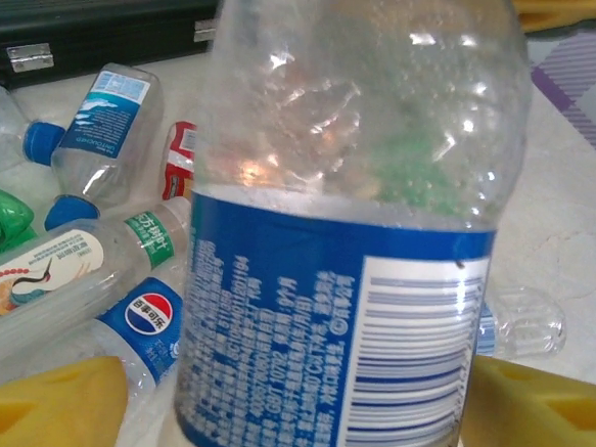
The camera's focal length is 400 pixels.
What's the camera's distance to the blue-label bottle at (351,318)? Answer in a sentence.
The camera is separated from the blue-label bottle at (351,318) by 6 centimeters.
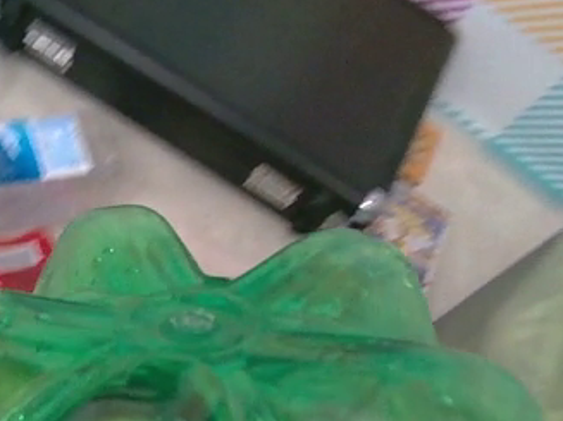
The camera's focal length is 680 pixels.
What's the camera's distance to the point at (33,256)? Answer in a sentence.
The camera is separated from the point at (33,256) by 33 centimeters.
